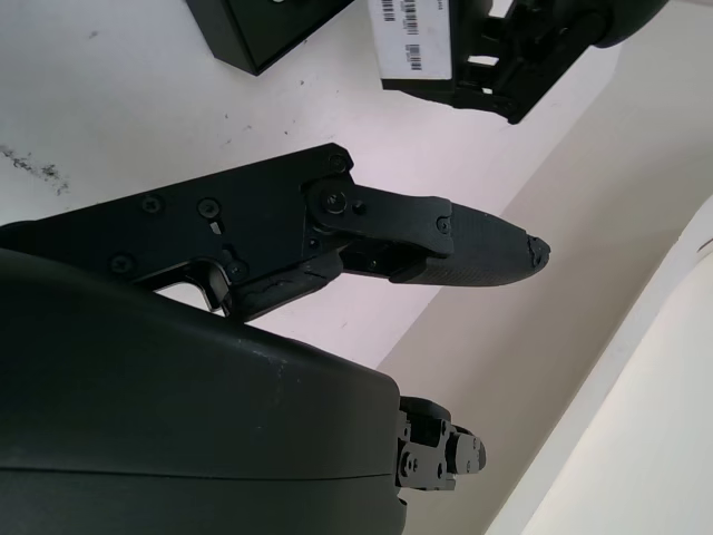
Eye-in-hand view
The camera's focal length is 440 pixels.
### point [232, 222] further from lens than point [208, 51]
no

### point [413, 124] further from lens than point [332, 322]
no

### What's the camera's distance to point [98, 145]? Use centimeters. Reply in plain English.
21.0 centimeters.

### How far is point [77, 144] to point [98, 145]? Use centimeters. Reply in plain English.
~0.9 centimeters

